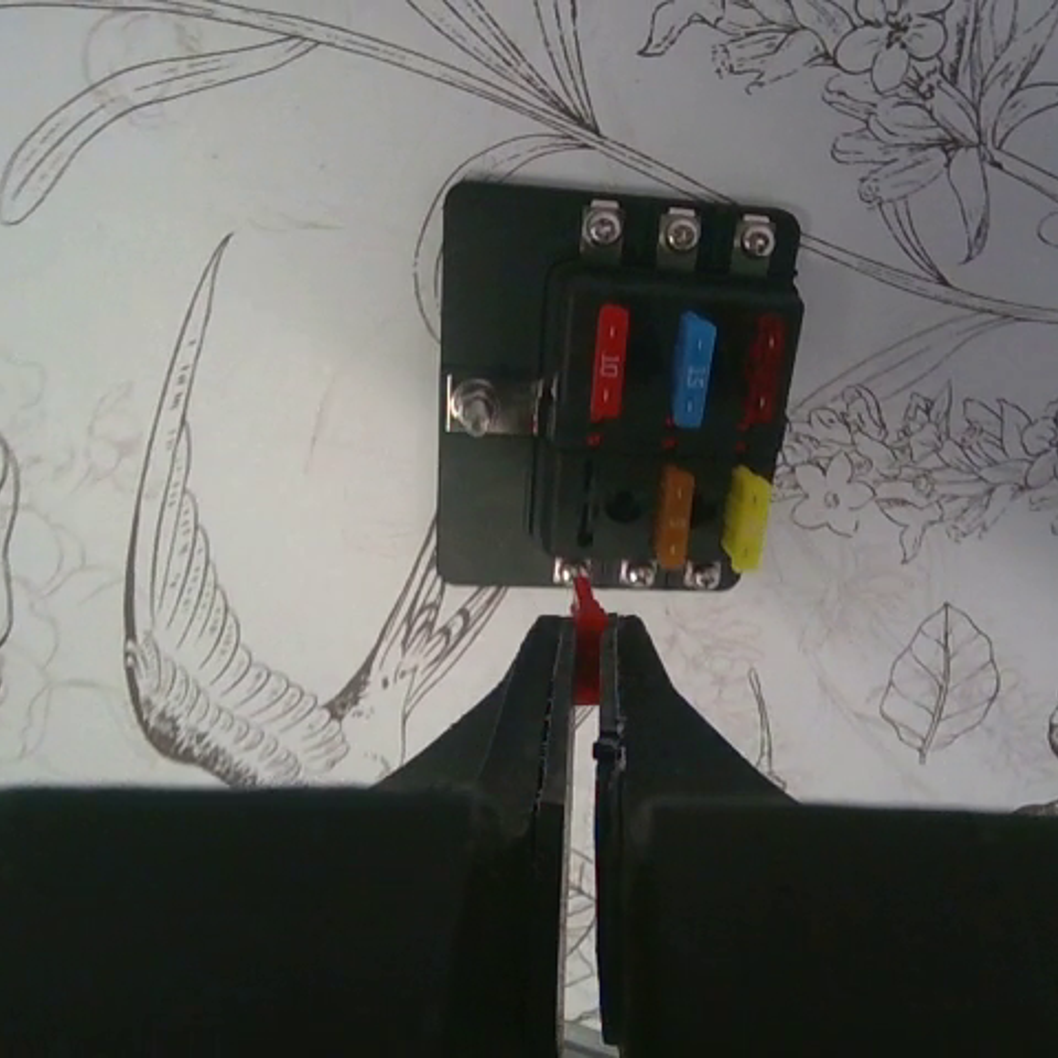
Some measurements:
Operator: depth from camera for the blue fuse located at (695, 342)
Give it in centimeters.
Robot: Around 15.4 cm.
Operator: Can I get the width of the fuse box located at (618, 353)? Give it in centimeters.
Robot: My estimate is 6.9 cm.
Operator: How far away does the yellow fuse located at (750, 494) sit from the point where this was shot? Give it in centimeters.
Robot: The yellow fuse located at (750, 494) sits about 17.0 cm away.
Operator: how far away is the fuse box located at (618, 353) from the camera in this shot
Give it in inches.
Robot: Around 6.2 in.
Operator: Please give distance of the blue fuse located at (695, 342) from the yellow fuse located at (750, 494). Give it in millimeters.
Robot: About 33 mm apart.
